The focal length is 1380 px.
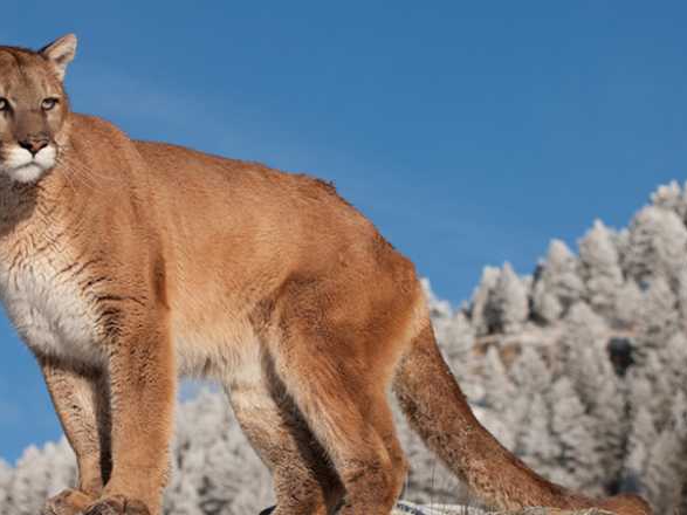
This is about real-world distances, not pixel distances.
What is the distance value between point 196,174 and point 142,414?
2.44m

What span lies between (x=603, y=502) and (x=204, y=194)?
4165mm

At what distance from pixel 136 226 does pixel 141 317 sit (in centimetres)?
83

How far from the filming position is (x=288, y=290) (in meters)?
11.5

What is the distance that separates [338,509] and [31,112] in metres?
4.01

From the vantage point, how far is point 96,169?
11.2 metres

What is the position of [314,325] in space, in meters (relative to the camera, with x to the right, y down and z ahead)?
(-0.24, 0.56, 11.25)

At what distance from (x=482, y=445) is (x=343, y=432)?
4.49ft

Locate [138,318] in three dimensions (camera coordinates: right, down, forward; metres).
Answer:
(-1.58, 0.48, 10.65)

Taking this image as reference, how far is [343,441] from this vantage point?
11.0 m

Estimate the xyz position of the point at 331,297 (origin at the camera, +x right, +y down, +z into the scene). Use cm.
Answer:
(-10, 33, 1145)

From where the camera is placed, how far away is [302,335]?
11.2m

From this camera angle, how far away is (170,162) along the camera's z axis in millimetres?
11967

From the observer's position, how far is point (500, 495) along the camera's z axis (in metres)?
11.5

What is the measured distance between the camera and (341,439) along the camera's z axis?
10987mm

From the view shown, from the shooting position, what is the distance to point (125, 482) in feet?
34.0

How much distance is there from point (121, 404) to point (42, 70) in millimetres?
2747

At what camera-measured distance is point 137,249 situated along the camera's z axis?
429 inches
